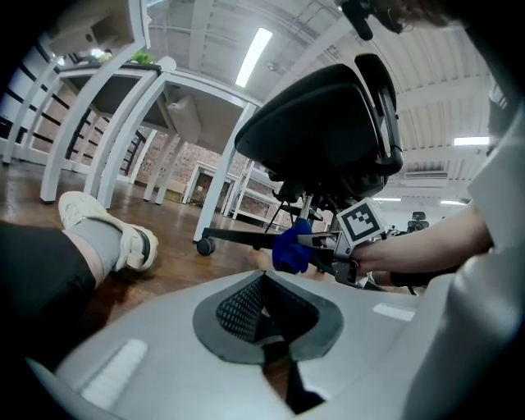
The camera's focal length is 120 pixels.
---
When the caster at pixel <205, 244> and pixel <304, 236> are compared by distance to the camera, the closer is pixel <304, 236>.
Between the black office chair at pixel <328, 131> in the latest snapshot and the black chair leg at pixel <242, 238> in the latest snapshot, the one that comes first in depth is the black office chair.
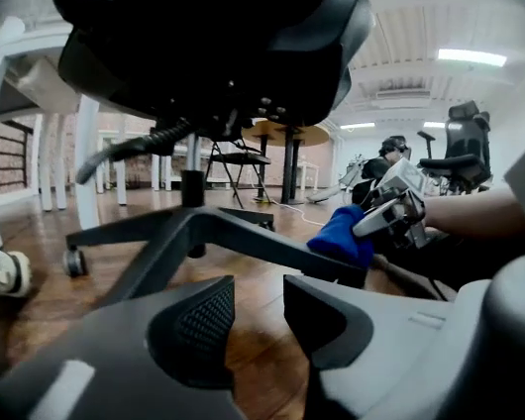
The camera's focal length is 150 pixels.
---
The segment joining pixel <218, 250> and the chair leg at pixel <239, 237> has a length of 24.5 cm.
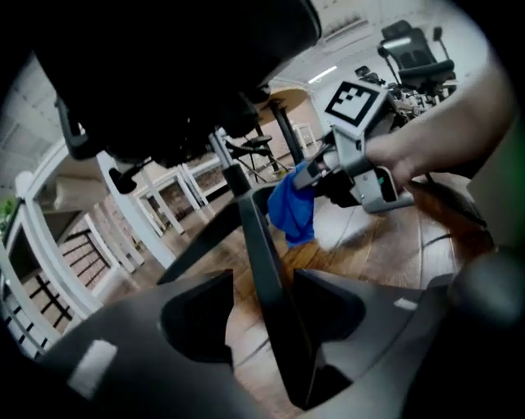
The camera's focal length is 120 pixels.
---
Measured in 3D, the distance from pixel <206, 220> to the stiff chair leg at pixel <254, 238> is 99.1 cm.
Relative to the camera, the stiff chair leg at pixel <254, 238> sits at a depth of 16.2 cm.
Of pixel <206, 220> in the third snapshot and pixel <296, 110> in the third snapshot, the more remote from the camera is pixel <296, 110> in the third snapshot.
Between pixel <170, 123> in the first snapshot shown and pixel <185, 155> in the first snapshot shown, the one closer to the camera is pixel <170, 123> in the first snapshot shown.
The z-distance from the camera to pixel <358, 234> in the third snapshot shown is 23.0 cm.
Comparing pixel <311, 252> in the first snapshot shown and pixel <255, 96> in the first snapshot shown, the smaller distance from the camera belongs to pixel <311, 252> in the first snapshot shown.
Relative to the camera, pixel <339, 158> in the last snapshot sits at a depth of 12.2 cm.
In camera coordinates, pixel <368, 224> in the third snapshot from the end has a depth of 16.8 cm.
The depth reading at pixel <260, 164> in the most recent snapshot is 320.3 cm.
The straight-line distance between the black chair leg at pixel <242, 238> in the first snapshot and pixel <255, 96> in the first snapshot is 66.1 cm.
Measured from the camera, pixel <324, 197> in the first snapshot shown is 45.3 cm away.
